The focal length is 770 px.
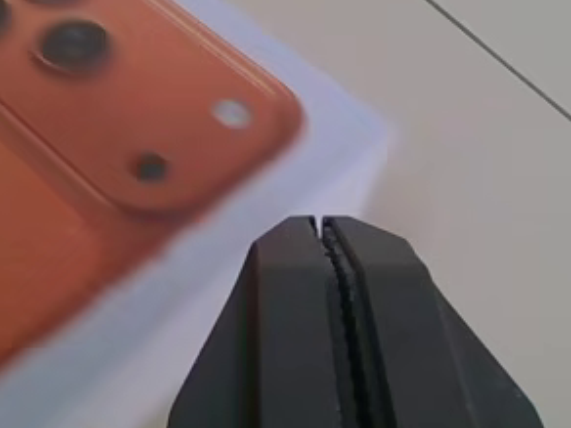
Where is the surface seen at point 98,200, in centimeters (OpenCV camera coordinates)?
(-3.4, -0.2, 13.7)

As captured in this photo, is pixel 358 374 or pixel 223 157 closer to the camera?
pixel 358 374

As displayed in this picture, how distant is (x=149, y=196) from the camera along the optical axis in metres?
0.141

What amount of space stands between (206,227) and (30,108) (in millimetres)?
41

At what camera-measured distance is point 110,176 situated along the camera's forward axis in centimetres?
14.1

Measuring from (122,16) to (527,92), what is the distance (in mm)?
140

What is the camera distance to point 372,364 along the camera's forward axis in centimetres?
6.8

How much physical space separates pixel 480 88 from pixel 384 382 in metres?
0.190

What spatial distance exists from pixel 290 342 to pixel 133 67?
0.332 feet

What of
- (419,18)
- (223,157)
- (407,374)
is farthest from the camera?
(419,18)

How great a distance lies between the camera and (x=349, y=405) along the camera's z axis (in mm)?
68

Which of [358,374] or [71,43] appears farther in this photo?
[71,43]

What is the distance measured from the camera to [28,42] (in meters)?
0.153

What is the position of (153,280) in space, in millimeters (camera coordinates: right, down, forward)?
(-23, 11, 132)

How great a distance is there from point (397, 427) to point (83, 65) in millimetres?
113

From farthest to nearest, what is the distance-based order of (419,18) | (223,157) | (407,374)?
(419,18) → (223,157) → (407,374)

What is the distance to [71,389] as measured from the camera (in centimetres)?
11.9

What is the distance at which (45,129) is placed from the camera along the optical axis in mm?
143

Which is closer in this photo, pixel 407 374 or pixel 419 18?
pixel 407 374

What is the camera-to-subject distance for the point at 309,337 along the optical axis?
0.070m

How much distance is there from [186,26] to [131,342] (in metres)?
0.074

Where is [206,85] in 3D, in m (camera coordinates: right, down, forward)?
(-0.016, -0.027, 0.159)

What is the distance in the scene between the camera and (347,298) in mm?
76
